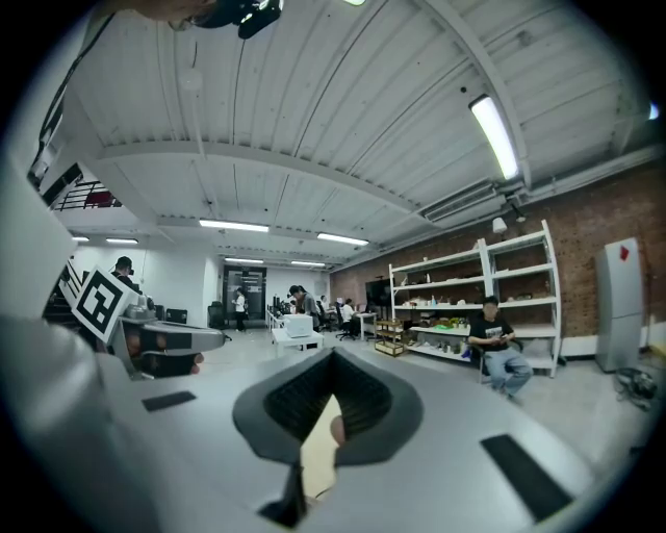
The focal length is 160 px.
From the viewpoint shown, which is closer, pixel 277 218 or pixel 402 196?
pixel 402 196

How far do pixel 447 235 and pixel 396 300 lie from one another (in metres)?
1.910

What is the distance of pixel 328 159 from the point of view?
1.667m

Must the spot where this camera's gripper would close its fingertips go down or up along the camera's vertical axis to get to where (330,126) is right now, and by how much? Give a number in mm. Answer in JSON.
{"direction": "up", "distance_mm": 1458}

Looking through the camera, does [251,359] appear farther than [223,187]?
Yes

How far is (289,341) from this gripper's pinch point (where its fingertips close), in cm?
188.0

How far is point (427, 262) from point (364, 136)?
2.345m

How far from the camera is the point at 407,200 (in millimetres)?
2477

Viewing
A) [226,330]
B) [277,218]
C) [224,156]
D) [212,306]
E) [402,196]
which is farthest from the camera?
[226,330]

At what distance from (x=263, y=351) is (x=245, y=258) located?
2.830 meters

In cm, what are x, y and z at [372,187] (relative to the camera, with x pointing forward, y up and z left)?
(210.1, 118.8, -53.9)

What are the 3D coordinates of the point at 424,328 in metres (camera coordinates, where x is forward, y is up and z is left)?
(2.635, -1.107, -1.679)

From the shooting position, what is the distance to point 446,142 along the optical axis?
1.246m

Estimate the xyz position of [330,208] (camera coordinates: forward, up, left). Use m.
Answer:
(2.754, 1.112, 0.081)

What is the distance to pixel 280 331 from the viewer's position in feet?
6.974

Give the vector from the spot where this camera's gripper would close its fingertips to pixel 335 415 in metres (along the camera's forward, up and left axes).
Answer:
(0.417, -0.566, -0.010)

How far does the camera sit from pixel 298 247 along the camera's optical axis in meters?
4.629

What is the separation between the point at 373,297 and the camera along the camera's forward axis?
4.270 meters

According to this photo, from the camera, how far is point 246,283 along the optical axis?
5.253 metres

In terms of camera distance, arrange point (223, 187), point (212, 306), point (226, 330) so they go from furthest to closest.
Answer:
point (226, 330) → point (212, 306) → point (223, 187)

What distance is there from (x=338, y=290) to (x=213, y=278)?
15.057 ft

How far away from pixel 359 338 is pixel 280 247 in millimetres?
3537

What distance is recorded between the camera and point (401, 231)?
11.913ft

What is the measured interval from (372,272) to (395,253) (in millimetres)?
1063

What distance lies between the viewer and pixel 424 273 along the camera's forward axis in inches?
126.95

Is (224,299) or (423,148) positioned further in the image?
(224,299)

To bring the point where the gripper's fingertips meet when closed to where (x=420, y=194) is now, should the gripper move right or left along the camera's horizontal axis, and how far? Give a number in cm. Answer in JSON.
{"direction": "right", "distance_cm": 142.9}
